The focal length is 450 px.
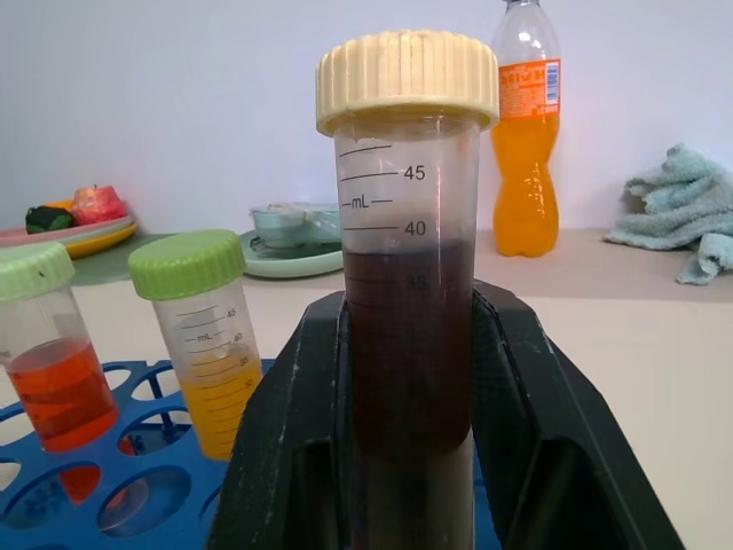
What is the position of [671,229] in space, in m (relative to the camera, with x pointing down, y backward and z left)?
(-0.040, -0.406, -0.280)

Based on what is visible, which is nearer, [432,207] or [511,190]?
[432,207]

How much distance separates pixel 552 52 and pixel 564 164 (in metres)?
0.122

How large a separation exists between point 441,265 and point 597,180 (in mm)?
458

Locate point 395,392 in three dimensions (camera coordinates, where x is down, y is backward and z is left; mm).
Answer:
(21, -81, -6)

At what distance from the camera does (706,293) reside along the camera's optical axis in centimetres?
31.6

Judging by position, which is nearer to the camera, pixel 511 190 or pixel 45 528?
pixel 45 528

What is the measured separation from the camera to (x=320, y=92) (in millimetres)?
77

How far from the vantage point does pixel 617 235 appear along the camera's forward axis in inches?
16.90

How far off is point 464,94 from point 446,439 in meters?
0.061

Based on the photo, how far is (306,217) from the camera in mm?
446

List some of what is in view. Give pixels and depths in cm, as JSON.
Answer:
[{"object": "cream cap", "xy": [408, 83], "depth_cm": 6.9}]

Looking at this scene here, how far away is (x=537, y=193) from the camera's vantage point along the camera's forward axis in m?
0.412

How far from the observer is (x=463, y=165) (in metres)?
0.078

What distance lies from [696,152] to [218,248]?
448 mm

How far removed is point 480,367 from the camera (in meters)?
0.080

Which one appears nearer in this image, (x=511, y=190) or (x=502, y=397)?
(x=502, y=397)

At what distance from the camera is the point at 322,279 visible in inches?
17.53
